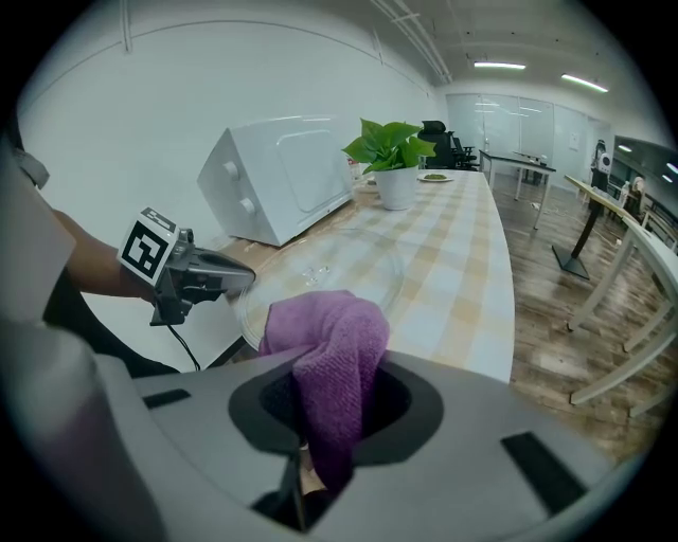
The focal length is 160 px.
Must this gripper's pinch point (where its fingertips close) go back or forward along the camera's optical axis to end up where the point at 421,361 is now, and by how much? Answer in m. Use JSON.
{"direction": "back", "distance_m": 0.029}

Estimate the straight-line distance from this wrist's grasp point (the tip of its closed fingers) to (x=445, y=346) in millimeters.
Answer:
103

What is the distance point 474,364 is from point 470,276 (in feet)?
0.36

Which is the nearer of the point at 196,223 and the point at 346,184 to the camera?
the point at 346,184

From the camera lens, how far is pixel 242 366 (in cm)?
6.8

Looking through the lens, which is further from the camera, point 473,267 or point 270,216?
point 270,216

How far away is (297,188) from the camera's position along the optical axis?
31.0 cm

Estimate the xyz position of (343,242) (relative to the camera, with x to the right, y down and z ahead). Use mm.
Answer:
(10, -48, 295)

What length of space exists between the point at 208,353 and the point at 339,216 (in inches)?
47.67

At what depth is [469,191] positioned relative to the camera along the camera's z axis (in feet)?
1.23

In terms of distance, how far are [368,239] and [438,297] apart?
162 millimetres

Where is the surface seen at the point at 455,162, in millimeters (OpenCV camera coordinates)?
(1501, -1366, 1550)

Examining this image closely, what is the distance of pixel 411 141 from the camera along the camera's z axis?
0.23 metres

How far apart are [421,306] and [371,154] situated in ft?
1.05

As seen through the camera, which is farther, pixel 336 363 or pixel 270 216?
pixel 270 216

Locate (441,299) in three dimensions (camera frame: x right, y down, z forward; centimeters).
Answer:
(11.2, 3.3, 15.4)

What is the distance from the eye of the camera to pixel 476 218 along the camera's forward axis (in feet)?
0.84

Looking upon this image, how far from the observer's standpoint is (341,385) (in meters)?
0.07

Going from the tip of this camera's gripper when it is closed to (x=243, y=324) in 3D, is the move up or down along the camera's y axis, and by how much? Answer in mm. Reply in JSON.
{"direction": "down", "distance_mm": 24}

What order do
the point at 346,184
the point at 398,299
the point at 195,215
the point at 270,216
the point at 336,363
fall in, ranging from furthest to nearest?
the point at 195,215
the point at 346,184
the point at 270,216
the point at 398,299
the point at 336,363

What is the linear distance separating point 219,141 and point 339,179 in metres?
0.30

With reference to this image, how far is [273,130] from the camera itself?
0.23 m

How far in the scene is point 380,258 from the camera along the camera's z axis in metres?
0.23

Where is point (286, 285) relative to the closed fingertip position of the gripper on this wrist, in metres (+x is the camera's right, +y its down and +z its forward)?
(-0.073, -0.027, 0.133)

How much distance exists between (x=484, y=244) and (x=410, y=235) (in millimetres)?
124

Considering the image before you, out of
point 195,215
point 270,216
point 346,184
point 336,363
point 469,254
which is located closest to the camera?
point 336,363

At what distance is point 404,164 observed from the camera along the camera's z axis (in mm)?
283
